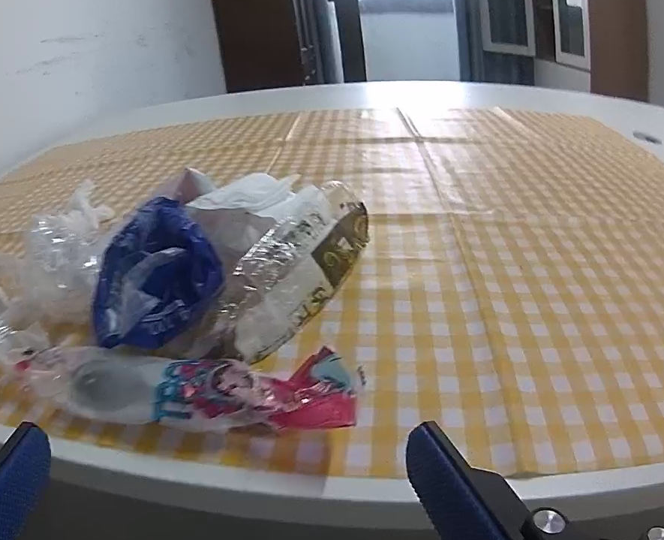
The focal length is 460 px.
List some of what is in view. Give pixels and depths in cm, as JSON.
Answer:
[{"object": "table", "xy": [382, 504], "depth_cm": 16.7}, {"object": "foil-lined packet", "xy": [307, 270], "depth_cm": 27.7}, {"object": "blue bag", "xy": [157, 277], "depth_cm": 23.0}, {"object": "pink wrapper", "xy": [232, 395], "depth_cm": 18.9}]

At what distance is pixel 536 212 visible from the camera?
1.310 feet

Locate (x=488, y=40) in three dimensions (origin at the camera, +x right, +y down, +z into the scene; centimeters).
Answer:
(121.3, -164.4, 294.1)

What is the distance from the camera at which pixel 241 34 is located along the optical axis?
7.455ft

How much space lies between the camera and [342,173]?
20.26 inches

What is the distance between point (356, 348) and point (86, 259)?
0.574ft

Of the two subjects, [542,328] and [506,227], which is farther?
[506,227]

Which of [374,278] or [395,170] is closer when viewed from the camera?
[374,278]

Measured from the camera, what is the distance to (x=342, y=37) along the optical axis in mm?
3209

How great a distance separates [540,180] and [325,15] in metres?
3.115

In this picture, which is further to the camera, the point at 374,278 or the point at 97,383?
the point at 374,278

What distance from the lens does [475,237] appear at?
0.361m

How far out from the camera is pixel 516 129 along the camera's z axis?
2.247 feet

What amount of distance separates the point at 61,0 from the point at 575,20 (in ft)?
8.114

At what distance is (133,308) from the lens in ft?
0.717

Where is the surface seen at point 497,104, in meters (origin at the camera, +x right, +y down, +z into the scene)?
(0.352, -0.335, 0.866)

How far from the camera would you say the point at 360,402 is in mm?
214

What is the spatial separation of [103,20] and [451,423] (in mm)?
1577
